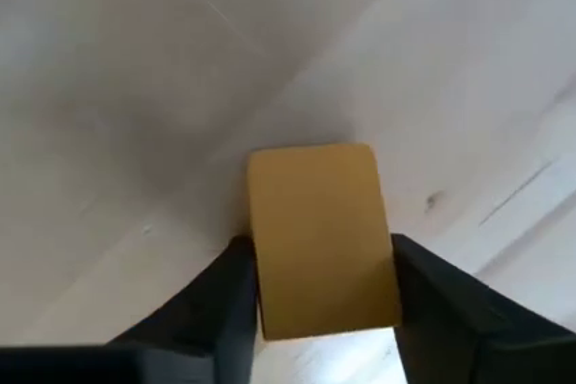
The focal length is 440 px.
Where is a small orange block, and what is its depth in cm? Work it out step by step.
Position in the image: (318, 215)
Opposite edges: (311, 147), (333, 333)
Size in pixels = sqrt((333 - 311)^2 + (333 - 147)^2) = 187 px
Physical size: about 4.0 cm
Depth = focal length * physical size / size in pixels = 440 * 4.0 / 187 = 9.4 cm
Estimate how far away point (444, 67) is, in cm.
10.5
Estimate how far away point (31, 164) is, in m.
0.091
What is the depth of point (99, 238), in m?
0.102
